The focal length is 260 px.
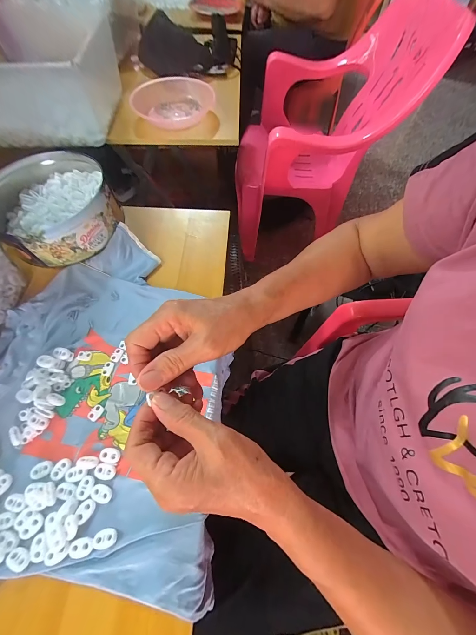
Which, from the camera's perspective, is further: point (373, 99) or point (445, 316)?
point (373, 99)

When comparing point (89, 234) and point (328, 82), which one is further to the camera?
point (328, 82)

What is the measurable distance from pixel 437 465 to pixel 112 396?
335mm

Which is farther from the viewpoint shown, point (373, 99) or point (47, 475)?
point (373, 99)

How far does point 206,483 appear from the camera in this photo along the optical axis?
0.180 meters

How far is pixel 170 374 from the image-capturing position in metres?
0.219

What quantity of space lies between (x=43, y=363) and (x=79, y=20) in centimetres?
88.3

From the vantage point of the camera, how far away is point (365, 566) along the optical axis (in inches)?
7.66

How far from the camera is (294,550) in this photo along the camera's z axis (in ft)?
0.623

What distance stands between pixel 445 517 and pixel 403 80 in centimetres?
95.0

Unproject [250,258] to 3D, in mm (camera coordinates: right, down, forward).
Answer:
(50, -241, 1062)

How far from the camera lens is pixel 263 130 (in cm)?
94.4

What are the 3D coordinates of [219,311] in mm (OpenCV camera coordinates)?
(-16, -6, 229)

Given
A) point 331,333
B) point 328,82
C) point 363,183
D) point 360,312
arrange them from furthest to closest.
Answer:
1. point 363,183
2. point 328,82
3. point 331,333
4. point 360,312

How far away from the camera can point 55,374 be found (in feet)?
1.098

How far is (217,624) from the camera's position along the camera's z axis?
0.314 metres

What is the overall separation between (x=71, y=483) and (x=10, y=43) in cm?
102.0

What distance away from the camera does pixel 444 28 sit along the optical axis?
575 mm

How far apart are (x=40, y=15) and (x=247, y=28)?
802 mm

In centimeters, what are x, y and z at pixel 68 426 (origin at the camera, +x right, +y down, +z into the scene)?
(-20.4, 13.2, 31.5)

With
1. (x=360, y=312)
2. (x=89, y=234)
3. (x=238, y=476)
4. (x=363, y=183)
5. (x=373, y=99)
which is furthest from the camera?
(x=363, y=183)

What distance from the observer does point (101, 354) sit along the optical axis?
35.6cm

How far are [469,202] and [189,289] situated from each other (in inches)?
14.05
